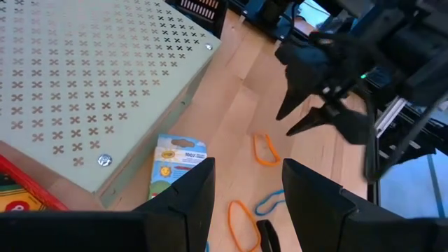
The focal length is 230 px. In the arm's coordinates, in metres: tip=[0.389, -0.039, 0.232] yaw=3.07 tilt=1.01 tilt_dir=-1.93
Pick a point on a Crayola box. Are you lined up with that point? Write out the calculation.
Crayola box: pixel (180, 151)
Spot straight below the gripper: (193, 211)
Error right in the image: about 0.004 m
Error up in the image: about 0.103 m
Image right, in the arm's axes = (cos(yaw), sin(yaw)) = (cos(3.07), sin(3.07)) = (-0.997, 0.072)
Image up, in the arm's axes = (-sin(yaw), cos(yaw)) = (-0.072, -0.997)
Move = error right * image right + error up * image up = 0.004 * (-0.997, 0.072) + 0.103 * (-0.072, -0.997) = (-0.011, -0.102) m
New position = tip + move = (0.389, -0.039) + (-0.011, -0.102) = (0.378, -0.141) m
Distance to move = sqrt((-0.011)^2 + (-0.102)^2) = 0.103 m
Lined up (within 0.02 m)? 0.103 >= 0.02, so no
